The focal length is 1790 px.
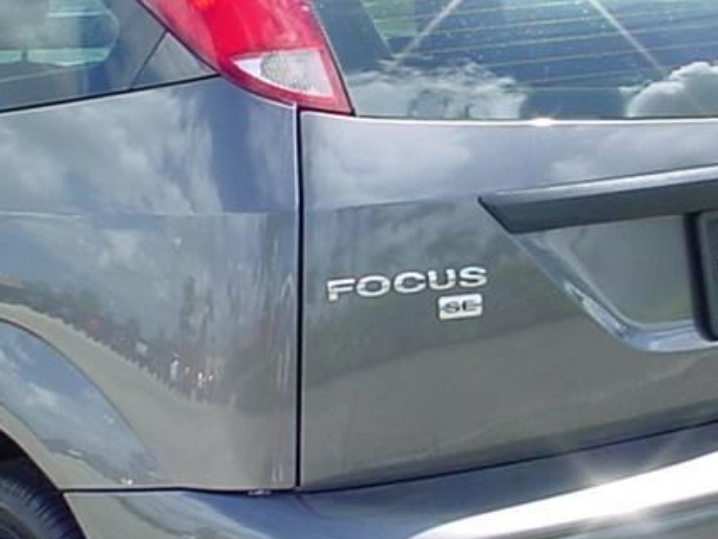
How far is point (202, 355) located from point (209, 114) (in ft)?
1.12

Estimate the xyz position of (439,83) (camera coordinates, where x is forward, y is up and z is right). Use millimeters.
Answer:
(2543, 263, 114)

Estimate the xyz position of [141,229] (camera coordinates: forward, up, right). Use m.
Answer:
(2.50, 0.06, -0.30)

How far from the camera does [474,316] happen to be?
8.06ft

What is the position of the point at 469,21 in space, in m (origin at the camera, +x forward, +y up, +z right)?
(2.64, 0.37, 0.16)

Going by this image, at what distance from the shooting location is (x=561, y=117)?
101 inches

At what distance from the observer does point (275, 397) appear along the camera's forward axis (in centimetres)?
238

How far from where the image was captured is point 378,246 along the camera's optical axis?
241 centimetres

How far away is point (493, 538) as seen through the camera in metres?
2.35

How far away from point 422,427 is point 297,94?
489mm

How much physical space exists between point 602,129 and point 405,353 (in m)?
0.46

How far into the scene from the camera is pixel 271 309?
2.38m

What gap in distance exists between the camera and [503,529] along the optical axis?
2367 mm

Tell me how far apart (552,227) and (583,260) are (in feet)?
0.23

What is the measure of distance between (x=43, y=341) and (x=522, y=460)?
716mm

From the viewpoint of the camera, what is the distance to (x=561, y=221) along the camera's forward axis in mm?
2514

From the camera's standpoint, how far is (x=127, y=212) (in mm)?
2520

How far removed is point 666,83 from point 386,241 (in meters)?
0.56
